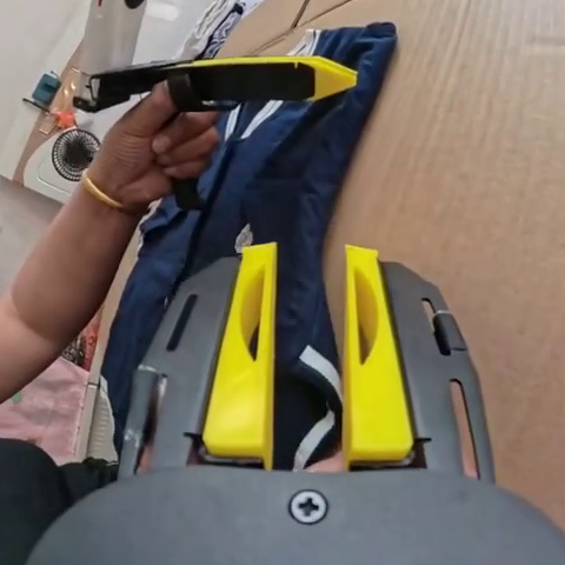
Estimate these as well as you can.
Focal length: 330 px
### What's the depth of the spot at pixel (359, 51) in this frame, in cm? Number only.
28.7

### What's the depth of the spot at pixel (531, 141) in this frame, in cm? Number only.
16.3

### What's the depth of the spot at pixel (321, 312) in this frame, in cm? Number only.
24.4

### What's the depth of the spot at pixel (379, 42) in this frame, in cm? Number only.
27.0

